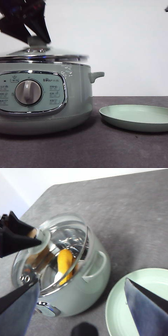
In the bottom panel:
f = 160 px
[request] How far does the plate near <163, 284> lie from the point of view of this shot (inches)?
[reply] 14 inches
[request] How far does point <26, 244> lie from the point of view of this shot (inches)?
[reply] 15 inches
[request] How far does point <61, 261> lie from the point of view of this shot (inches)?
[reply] 18 inches
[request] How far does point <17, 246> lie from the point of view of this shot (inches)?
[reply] 14 inches
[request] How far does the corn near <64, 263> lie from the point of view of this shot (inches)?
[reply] 17 inches
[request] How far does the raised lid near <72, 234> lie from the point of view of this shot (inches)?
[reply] 19 inches
